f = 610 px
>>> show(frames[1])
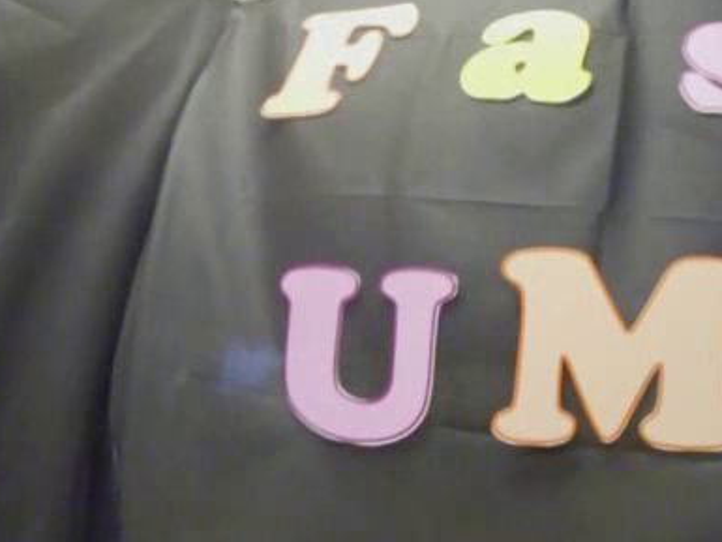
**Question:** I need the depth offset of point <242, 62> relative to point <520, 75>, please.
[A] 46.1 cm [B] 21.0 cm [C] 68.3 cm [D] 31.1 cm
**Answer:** [D]

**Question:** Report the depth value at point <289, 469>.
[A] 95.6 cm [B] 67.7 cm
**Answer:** [A]

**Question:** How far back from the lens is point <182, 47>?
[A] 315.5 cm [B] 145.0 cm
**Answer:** [B]

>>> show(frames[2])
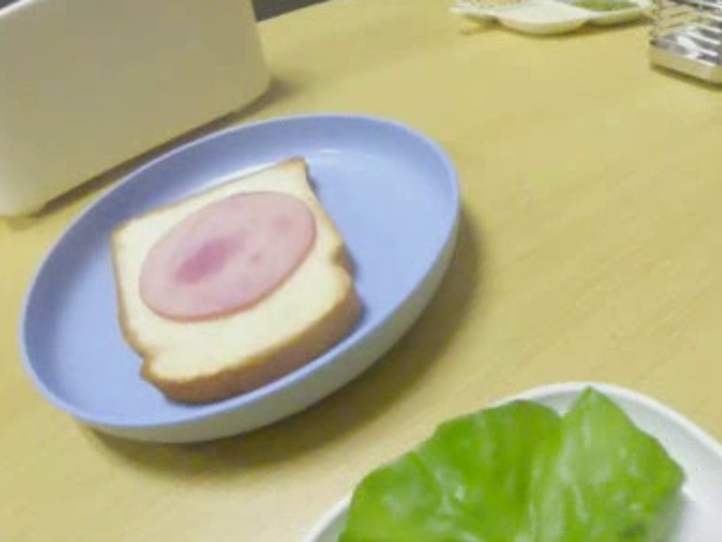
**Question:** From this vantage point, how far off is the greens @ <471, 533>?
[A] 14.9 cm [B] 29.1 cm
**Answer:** [A]

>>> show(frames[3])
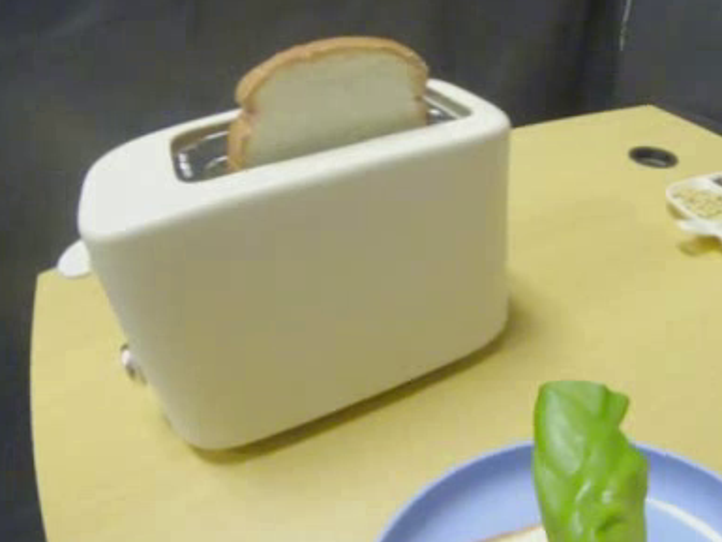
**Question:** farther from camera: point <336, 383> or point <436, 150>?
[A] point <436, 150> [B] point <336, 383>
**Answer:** [B]

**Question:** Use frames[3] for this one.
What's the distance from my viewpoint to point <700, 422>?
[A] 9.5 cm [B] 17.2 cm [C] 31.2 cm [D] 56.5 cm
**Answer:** [C]

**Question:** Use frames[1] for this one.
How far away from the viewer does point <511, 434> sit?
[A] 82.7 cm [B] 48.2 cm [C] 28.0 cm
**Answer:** [A]

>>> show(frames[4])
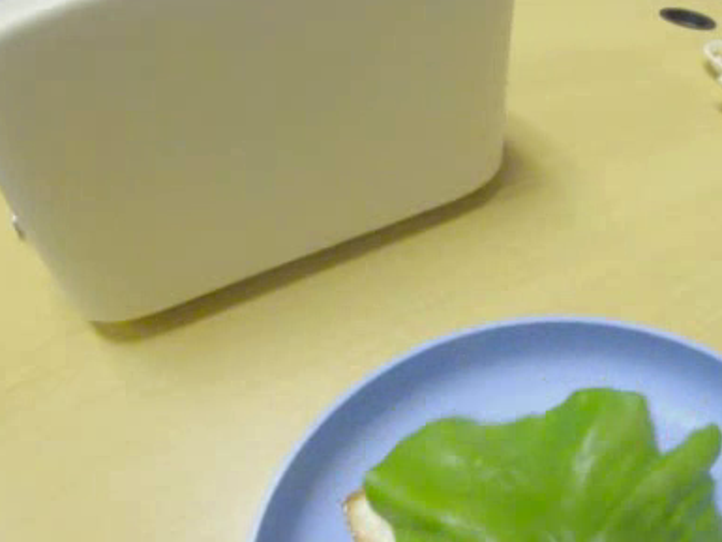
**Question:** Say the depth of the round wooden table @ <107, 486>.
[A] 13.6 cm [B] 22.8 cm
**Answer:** [B]

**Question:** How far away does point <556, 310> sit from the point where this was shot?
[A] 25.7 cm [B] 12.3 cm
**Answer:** [A]

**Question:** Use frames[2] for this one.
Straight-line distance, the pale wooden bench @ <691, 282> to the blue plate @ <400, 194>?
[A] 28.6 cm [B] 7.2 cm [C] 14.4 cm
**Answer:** [C]

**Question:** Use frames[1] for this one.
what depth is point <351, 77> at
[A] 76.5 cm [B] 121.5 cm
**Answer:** [B]

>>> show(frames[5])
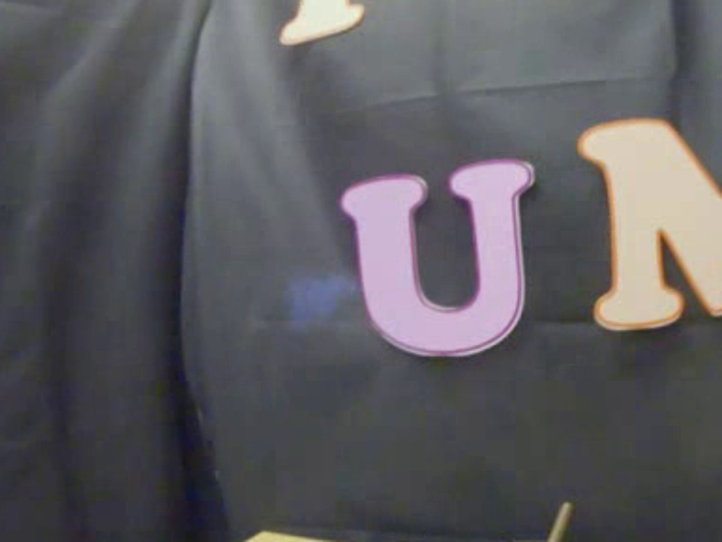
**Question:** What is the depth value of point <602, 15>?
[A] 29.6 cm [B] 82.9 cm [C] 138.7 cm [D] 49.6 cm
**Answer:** [B]

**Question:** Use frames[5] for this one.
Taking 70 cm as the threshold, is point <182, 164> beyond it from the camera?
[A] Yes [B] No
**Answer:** [A]

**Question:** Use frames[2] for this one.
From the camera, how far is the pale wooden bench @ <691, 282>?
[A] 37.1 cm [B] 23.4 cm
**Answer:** [B]

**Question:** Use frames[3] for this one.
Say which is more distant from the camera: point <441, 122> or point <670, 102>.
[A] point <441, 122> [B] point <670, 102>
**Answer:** [B]

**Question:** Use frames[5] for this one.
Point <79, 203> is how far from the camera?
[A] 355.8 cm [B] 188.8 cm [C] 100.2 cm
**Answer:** [C]

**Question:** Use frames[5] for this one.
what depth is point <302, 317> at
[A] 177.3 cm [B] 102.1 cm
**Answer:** [B]

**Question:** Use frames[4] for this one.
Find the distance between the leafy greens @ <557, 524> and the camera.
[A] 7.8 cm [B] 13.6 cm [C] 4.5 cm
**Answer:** [B]

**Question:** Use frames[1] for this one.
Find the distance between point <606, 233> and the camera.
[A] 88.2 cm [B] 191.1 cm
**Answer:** [A]

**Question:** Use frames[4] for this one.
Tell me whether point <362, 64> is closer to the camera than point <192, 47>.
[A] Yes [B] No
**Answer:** [B]

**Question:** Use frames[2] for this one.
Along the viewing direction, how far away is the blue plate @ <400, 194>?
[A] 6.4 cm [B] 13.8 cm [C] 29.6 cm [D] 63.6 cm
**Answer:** [C]

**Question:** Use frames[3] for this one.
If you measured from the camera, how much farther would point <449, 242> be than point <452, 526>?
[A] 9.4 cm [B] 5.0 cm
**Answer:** [B]

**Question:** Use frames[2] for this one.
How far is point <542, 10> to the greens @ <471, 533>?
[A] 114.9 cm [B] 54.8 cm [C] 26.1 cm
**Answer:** [B]

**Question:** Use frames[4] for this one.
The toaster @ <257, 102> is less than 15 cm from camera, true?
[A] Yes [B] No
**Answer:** [B]

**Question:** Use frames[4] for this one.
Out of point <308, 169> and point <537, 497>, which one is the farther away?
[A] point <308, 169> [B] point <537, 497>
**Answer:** [A]

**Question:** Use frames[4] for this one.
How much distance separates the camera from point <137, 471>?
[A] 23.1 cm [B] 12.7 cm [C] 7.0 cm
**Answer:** [A]

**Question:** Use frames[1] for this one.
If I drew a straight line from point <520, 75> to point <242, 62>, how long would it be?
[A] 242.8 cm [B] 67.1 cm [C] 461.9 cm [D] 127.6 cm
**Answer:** [B]

